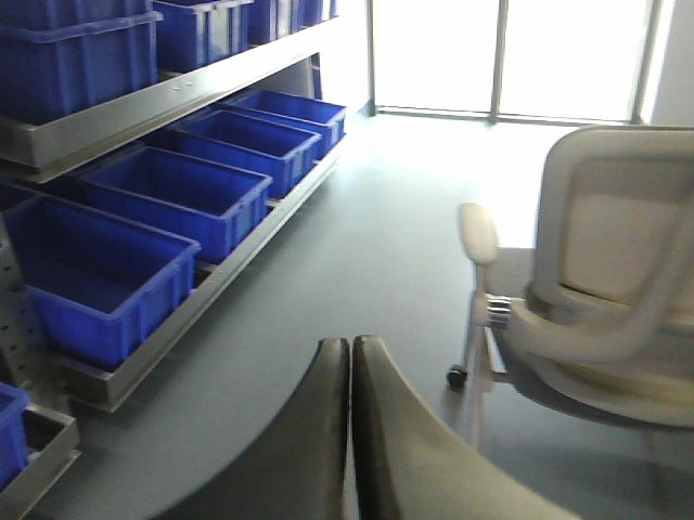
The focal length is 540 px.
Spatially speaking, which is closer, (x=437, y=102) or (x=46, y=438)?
(x=46, y=438)

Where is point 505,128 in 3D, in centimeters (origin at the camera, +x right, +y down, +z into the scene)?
(109.0, -78.1, 362.0)

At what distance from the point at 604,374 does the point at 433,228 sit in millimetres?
1578

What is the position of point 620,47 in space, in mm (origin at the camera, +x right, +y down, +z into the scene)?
(1729, -1233, 3369)

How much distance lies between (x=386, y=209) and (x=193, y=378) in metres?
1.375

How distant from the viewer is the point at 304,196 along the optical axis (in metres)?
2.330

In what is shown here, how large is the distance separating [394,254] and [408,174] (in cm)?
89.0

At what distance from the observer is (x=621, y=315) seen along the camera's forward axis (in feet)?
2.258

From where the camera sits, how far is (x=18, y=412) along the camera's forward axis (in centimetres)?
90.9

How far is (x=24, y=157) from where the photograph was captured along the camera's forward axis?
2.894ft

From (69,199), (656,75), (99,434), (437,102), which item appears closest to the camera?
(99,434)

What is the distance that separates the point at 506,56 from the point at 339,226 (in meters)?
2.053

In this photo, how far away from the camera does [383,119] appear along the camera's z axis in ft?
12.833

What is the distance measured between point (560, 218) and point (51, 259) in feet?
4.368

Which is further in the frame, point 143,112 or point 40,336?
point 143,112

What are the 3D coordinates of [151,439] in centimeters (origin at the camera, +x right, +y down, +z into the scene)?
(-47.9, 48.8, 135.3)

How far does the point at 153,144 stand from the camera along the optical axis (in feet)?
7.061

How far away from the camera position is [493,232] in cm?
89.2

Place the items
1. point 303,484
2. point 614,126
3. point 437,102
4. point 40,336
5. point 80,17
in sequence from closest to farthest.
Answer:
point 303,484, point 614,126, point 80,17, point 40,336, point 437,102

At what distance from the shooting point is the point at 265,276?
6.728 feet

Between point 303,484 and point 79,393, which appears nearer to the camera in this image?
point 303,484

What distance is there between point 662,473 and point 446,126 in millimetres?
2846

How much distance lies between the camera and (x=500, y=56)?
363.4cm
